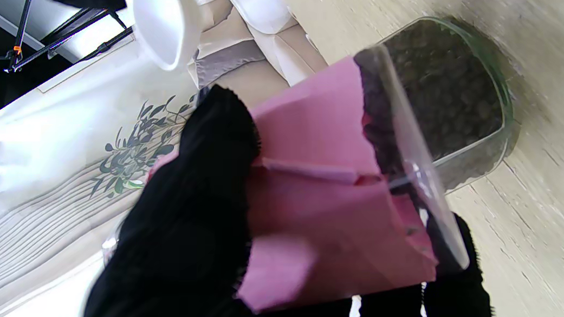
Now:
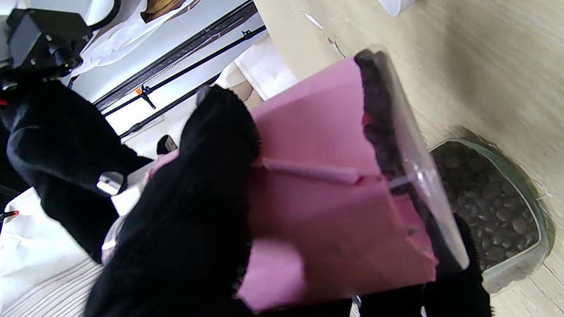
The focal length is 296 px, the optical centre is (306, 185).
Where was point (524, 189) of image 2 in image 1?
[494, 70]
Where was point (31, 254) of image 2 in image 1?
[5, 181]
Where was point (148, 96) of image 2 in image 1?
[116, 13]
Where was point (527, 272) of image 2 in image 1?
[487, 168]
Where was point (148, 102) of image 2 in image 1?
[116, 20]
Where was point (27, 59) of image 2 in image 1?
out of view
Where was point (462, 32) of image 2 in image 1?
out of view
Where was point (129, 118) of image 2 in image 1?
[97, 38]
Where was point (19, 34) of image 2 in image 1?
out of view
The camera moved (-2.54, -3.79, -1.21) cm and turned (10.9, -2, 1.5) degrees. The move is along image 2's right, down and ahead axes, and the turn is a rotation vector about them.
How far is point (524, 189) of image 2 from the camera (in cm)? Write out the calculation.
In image 1: (494, 70)
Lens distortion: small
Without the rotation = (494, 70) rotated by (-10.9, 2, -1.5) degrees = (496, 125)
Parallax in y = 125 - 189 = -64 px
Pixels from centre = 125 - 185 = -60 px
Depth = (focal length * move down - pixels from centre * move ahead) / parallax = (296 * (-3.79) - (-60) * (-1.21)) / (-64) = (-1121.84 - 72.6) / (-64) = -1194.44 / (-64) = 18.7 cm
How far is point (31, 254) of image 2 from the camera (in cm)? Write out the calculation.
In image 1: (5, 181)
Lens distortion: too large to triangulate
Estimated depth ~ 92.2 cm
